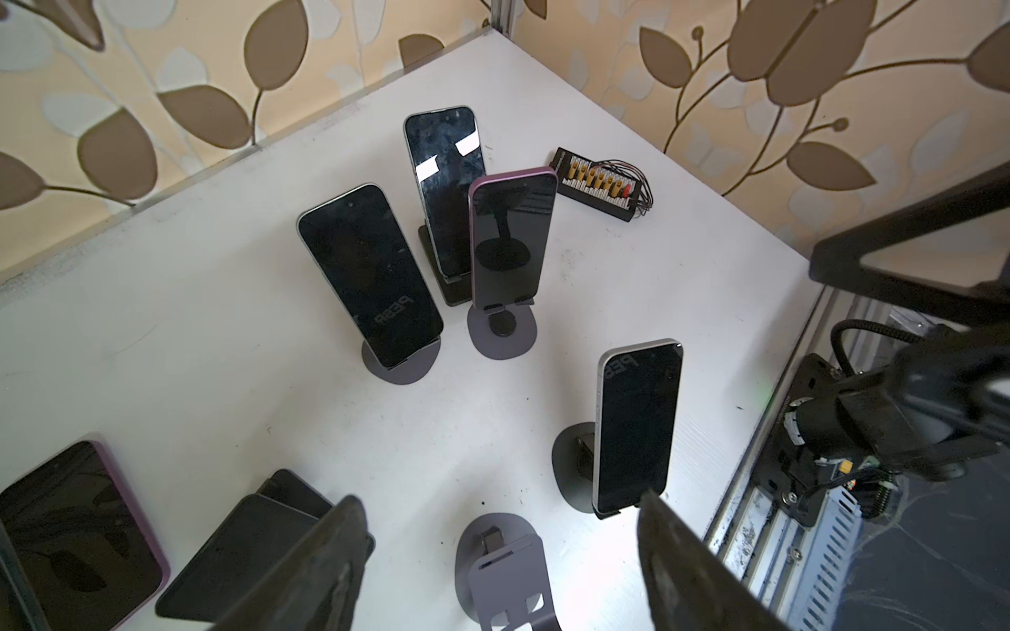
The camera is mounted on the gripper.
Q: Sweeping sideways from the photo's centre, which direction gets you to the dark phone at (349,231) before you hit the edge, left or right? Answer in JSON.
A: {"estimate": "left"}
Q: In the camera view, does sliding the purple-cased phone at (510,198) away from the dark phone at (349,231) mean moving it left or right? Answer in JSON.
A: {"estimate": "right"}
